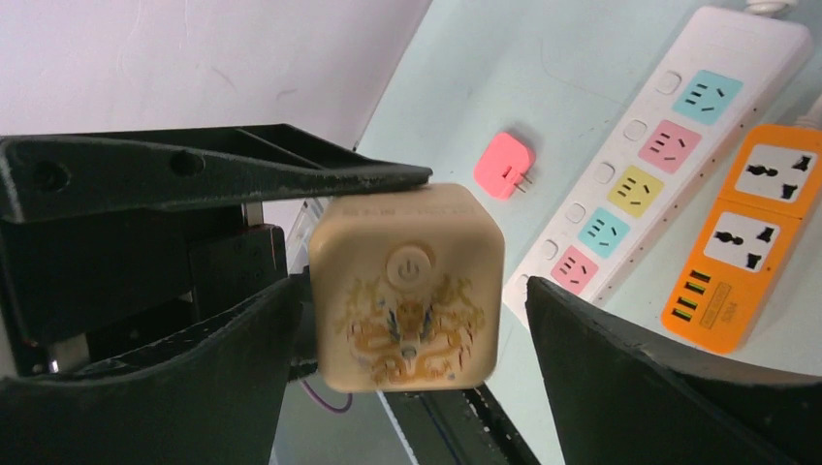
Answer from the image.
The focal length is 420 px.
Prompt: Does the beige cube plug miss out on being the more distant of it and the pink plug adapter from the lens?
Response: yes

Prompt: Suppose you skip the long white power strip except when it is farther from the camera than the beige cube plug. Do you skip the long white power strip?
Response: no

Prompt: When painting this scene from back to front, would the long white power strip be painted before the pink plug adapter?
Response: no

Prompt: Measuring how far the pink plug adapter is from the long white power strip, with the tape's end hooked on the long white power strip, which way does the tape run across the photo: right or left?
Response: left

Prompt: With respect to the long white power strip, does a rightward slide of the gripper in the camera image move it toward it or away from it?
Response: toward it

Prompt: If the picture were mirrored top-to-bottom, would the long white power strip then sit nearer the bottom edge than the pink plug adapter?
Response: yes

